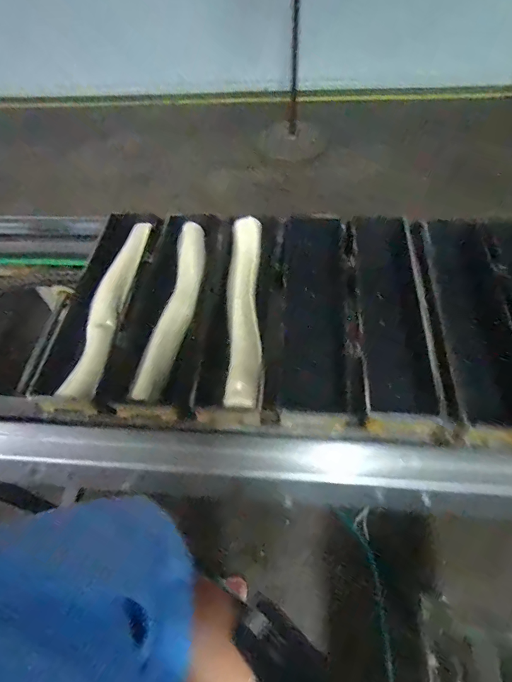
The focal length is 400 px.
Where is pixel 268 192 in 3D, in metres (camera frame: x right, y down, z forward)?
(0.073, -0.840, 2.264)

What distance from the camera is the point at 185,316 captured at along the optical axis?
24.72 inches

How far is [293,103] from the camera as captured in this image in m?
2.015

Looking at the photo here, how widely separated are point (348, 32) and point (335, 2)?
142 mm

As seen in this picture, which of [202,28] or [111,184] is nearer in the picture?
[111,184]

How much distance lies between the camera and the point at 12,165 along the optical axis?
2.255 feet

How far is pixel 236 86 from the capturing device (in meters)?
2.086

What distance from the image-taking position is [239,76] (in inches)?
80.96

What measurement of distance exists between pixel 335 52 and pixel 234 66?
0.521 metres

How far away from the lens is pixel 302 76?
6.913 ft

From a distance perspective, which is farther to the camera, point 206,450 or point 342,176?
point 342,176

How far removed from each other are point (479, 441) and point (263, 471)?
0.274 meters

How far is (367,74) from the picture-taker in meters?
2.108

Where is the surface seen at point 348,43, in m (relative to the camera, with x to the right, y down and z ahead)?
(0.465, -1.499, 2.013)

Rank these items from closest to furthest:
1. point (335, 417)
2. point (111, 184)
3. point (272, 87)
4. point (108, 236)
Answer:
point (335, 417) → point (108, 236) → point (111, 184) → point (272, 87)

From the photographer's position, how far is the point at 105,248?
2.493ft

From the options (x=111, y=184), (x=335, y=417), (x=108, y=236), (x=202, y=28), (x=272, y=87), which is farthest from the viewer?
(x=272, y=87)

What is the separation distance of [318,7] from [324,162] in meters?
0.672

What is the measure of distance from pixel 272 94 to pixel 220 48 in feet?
1.107

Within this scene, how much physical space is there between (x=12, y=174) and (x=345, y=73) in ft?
6.484

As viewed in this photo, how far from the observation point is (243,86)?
6.866 ft

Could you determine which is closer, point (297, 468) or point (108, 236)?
point (297, 468)

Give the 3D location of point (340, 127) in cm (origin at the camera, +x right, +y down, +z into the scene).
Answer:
(42.5, -107.8, 202.2)
